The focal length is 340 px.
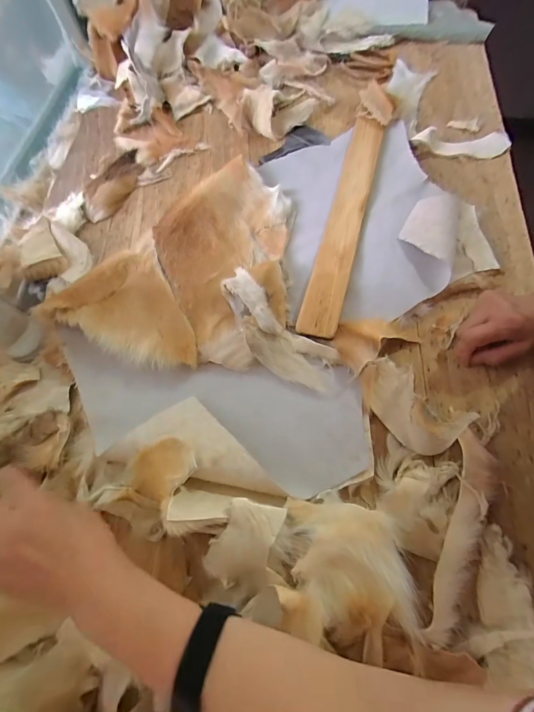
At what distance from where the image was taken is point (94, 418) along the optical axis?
415mm

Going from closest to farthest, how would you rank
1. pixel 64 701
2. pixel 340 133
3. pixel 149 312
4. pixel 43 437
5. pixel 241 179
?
pixel 64 701, pixel 43 437, pixel 149 312, pixel 241 179, pixel 340 133

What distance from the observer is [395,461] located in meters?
0.38

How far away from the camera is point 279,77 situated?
64.3 centimetres

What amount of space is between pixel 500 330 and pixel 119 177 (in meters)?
0.61

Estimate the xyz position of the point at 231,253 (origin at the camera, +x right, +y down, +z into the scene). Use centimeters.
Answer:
(-5.2, -15.2, 50.2)

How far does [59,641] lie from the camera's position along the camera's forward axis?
1.066ft

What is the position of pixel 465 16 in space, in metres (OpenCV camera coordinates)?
(0.390, -0.664, 0.665)

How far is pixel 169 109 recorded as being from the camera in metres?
0.67

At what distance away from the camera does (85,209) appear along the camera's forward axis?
562 millimetres

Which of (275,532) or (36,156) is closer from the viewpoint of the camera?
(275,532)

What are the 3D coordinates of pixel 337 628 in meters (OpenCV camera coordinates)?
(0.063, 0.244, 0.304)

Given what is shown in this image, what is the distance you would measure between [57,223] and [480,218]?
0.66 metres

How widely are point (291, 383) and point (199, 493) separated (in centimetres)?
16.5

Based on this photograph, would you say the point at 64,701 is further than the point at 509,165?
No

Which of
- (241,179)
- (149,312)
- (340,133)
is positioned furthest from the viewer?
(340,133)

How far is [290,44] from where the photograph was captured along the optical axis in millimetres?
669

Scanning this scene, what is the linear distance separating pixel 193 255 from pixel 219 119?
341 mm

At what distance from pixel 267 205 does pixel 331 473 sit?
39.8 cm

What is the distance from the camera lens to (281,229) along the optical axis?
50.8 cm

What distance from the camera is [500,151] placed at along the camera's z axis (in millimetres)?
550

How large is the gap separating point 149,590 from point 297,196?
53.3cm
